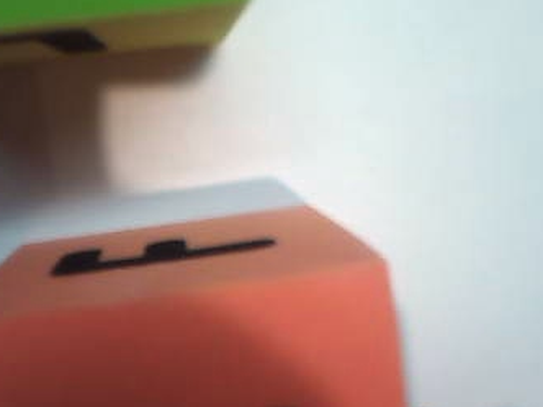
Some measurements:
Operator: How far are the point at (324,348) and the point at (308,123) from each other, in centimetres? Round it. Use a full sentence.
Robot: The segment joining the point at (324,348) and the point at (308,123) has a length of 6 cm.
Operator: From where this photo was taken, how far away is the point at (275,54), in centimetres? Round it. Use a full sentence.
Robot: The z-distance from the camera to the point at (275,54) is 13 cm.
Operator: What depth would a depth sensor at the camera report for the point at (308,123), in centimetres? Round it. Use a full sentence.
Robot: Along the camera's viewing axis, the point at (308,123) is 13 cm out.
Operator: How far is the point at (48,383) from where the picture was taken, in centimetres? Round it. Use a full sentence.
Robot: In this image, the depth of the point at (48,383) is roughly 8 cm.
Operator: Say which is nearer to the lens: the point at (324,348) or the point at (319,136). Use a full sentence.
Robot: The point at (324,348) and the point at (319,136) differ in depth, and the closer of them is the point at (324,348).
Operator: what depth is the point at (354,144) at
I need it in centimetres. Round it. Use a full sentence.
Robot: In this image, the depth of the point at (354,144) is roughly 14 cm.
